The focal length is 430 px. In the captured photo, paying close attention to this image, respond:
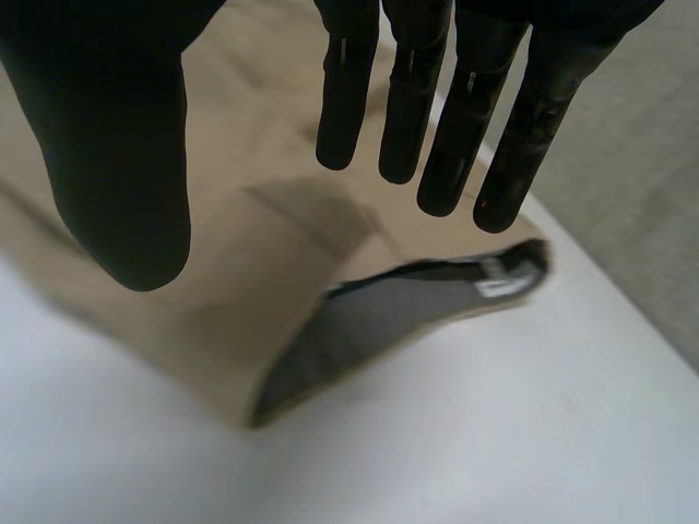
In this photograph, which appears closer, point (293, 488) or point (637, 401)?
point (293, 488)

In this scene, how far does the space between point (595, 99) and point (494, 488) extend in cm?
61.7

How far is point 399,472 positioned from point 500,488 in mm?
61

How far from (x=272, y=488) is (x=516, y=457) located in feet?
0.468

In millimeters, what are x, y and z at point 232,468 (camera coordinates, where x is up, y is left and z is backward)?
(-85, 46, -173)

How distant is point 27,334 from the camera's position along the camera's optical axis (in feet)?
0.571

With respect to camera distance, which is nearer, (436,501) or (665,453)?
(436,501)

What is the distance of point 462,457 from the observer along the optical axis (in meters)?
0.225

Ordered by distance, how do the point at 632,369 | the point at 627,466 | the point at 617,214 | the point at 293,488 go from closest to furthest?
the point at 293,488 < the point at 627,466 < the point at 632,369 < the point at 617,214

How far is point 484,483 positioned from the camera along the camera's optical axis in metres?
0.220

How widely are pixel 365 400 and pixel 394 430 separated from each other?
2.1 centimetres

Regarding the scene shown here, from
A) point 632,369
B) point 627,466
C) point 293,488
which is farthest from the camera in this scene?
point 632,369

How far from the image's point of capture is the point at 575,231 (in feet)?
2.117

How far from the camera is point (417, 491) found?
0.660 feet

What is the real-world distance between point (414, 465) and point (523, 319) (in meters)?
0.191

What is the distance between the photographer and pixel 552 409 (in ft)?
0.937

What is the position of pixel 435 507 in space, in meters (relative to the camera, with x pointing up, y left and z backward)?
(-0.116, -0.042, -0.199)

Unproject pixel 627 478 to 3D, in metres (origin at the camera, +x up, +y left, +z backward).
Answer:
(-0.149, -0.190, -0.288)

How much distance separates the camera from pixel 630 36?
0.601m

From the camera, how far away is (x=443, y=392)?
0.816ft

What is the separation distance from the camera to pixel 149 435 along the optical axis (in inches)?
6.64

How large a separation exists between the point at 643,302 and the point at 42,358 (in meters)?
0.660

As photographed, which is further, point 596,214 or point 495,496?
point 596,214
